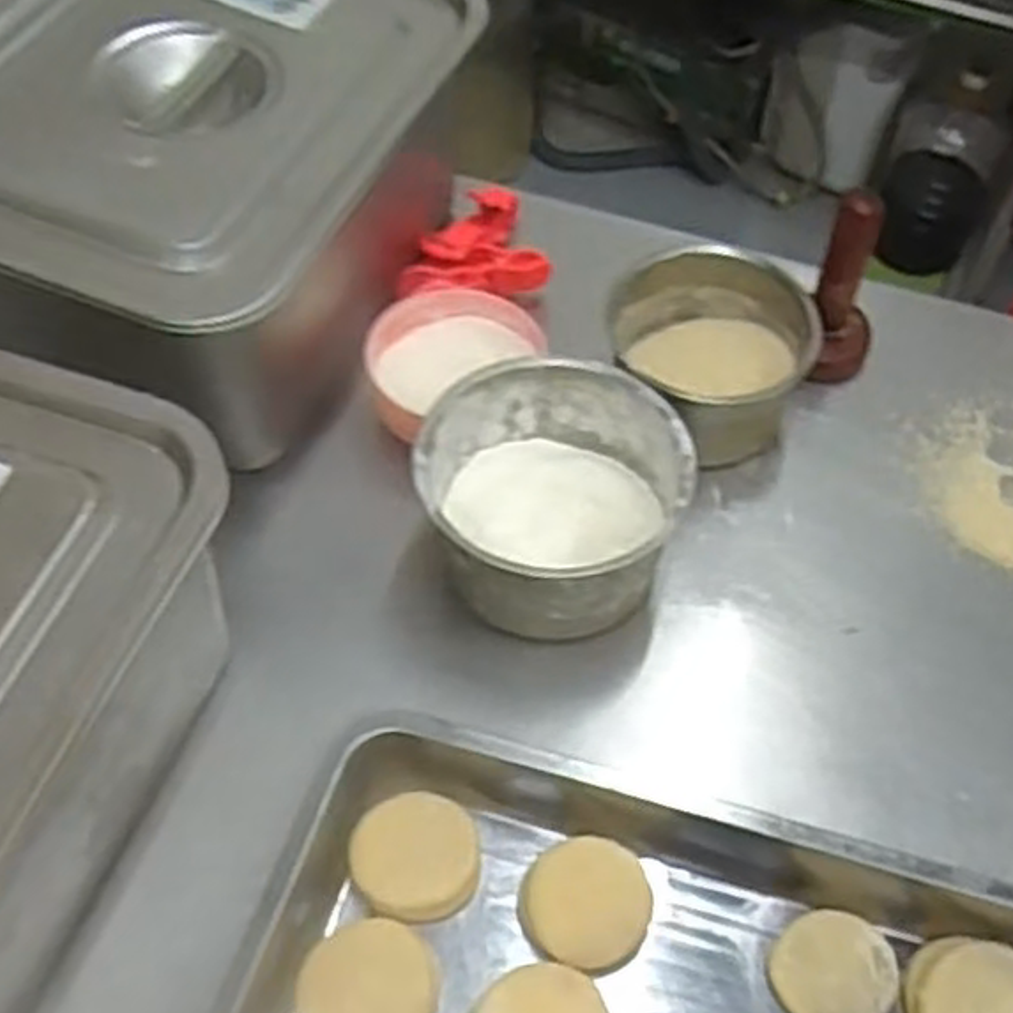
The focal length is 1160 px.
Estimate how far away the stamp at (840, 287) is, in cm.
77.3
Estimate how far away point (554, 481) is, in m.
0.641
